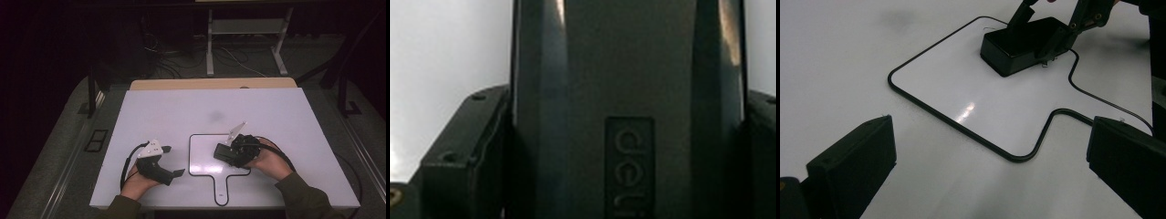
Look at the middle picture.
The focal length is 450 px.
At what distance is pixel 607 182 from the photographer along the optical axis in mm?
78

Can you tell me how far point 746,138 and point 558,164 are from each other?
1.34 inches

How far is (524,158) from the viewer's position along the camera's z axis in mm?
79

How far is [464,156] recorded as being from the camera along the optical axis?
0.213 ft

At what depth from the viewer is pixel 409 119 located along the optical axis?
116 millimetres

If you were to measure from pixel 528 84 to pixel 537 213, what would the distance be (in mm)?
23

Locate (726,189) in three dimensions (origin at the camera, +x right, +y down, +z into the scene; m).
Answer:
(0.025, 0.014, 0.079)

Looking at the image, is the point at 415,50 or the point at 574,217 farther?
the point at 415,50

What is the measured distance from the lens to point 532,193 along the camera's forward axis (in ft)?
0.26

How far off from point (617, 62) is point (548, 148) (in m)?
0.02

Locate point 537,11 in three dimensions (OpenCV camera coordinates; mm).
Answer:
(-8, -18, 82)

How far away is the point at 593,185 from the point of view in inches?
3.08

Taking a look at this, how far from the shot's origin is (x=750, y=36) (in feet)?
0.41

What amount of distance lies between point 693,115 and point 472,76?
0.206ft

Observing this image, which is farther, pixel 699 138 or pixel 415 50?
pixel 415 50

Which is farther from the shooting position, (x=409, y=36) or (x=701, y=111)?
(x=409, y=36)

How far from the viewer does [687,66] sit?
81 mm

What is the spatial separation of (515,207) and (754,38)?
0.276ft

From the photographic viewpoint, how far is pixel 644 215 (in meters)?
0.08

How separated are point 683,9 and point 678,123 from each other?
2.1cm

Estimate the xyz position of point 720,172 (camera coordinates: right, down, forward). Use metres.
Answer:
(0.024, 0.011, 0.079)
